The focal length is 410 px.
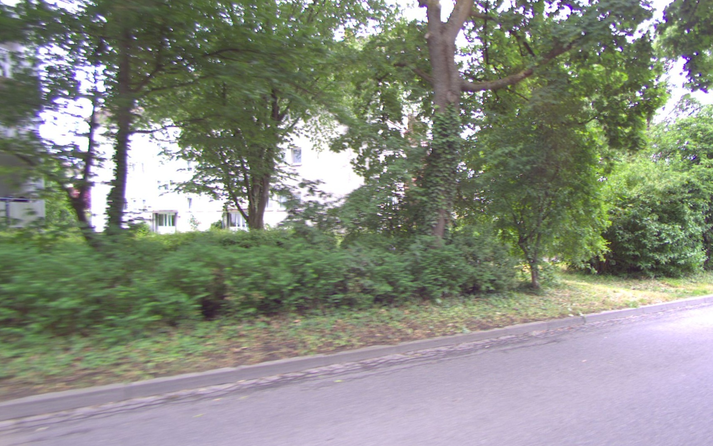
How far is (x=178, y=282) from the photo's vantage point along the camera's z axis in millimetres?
5060

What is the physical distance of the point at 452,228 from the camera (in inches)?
346

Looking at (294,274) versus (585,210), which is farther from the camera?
(585,210)

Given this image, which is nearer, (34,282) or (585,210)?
(34,282)

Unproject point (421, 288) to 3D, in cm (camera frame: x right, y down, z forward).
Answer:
(113, 110, 708)

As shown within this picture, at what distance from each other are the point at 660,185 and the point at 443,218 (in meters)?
8.98

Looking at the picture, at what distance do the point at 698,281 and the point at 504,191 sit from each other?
6.97 meters

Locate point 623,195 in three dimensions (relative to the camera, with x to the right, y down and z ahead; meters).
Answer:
(8.47, -0.82, 12.83)

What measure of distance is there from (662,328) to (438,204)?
14.0ft

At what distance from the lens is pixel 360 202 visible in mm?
7864

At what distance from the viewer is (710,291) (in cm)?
1016

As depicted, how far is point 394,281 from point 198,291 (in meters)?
2.90

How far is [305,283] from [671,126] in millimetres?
13828

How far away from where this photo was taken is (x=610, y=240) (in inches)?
479

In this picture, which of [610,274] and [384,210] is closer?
[384,210]

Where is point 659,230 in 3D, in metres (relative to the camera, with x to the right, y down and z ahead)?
(8.76, 0.21, 11.65)

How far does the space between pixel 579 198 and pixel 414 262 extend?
217 inches

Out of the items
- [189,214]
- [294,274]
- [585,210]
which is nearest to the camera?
[294,274]

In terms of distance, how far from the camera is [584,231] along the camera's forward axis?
30.9ft

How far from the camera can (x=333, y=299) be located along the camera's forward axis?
610 cm

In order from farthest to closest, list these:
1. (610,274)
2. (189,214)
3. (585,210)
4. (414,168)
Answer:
(189,214)
(610,274)
(585,210)
(414,168)

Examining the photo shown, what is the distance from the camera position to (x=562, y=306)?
24.7 ft

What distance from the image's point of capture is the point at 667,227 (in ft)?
38.3
